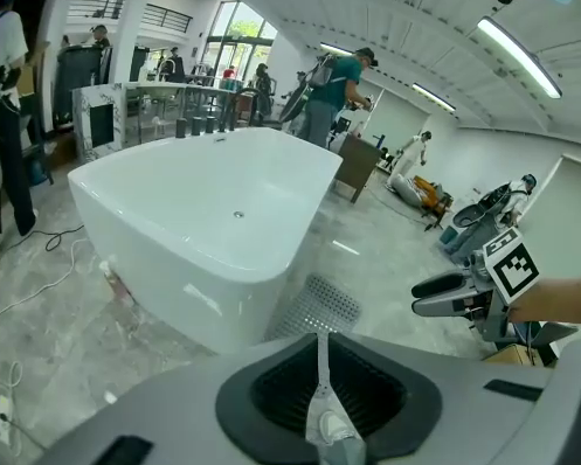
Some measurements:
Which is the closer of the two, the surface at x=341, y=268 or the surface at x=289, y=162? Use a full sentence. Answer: Of the surface at x=341, y=268 and the surface at x=289, y=162, the one in front from the camera's view is the surface at x=341, y=268.
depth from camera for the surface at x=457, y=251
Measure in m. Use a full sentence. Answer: The estimated depth of the surface at x=457, y=251 from the camera is 2.01 meters.
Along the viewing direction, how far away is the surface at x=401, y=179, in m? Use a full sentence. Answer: From the lens, the surface at x=401, y=179 is about 3.28 meters away.
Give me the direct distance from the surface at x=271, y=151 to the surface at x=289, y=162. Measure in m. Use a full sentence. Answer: The distance from the surface at x=271, y=151 to the surface at x=289, y=162 is 0.19 meters.
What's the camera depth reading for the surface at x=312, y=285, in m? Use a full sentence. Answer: The distance between the lens and the surface at x=312, y=285 is 1.01 meters.
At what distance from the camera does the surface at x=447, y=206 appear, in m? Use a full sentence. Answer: From the lens, the surface at x=447, y=206 is about 2.91 meters away.
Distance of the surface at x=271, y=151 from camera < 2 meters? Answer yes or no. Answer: yes
